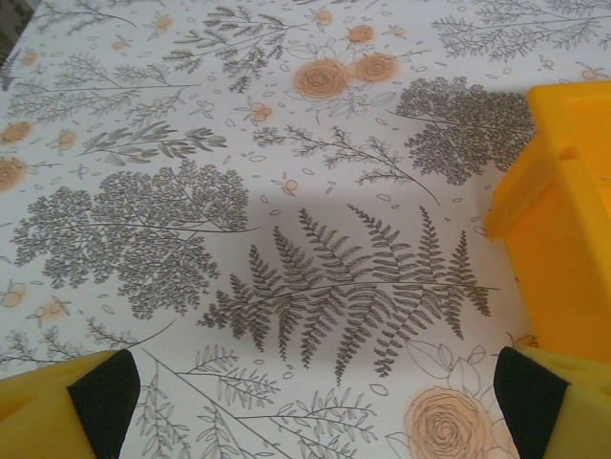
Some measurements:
From the lens, the point at 223,221 is about 23.4 centimeters away.
The range from the camera to the point at 591,303 is 14.3 centimeters.
In camera coordinates, the point at 274,339 has a depth of 20.1 centimeters.
The range from the camera to the point at 219,18 is 31.9 centimeters.
